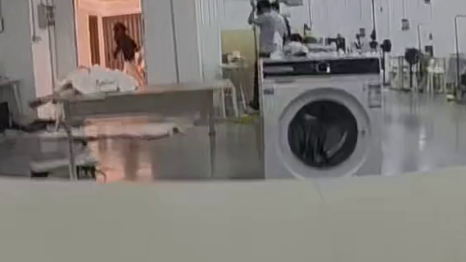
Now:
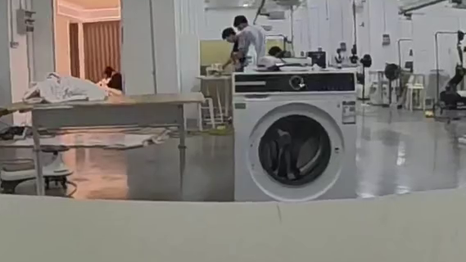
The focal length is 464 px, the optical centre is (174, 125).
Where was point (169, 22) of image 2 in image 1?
[190, 12]
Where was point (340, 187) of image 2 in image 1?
[367, 169]
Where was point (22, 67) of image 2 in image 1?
[45, 61]
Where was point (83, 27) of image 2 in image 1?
[103, 20]
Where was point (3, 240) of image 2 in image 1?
[60, 223]
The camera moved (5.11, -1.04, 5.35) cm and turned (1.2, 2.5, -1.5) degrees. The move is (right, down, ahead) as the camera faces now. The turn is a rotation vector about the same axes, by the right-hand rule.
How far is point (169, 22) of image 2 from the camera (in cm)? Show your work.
In image 1: (190, 12)
Lens distortion: small
Corrected for the turn = (190, 12) rotated by (-1.2, -2.5, 1.5) degrees = (173, 23)
Parallax in x = 173 − 169 = 4 px, too small to triangulate
Depth by eye ≈ 702.1 cm
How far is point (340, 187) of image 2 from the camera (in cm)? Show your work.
In image 1: (367, 169)
Lens distortion: too large to triangulate
Depth by eye ≈ 213.7 cm
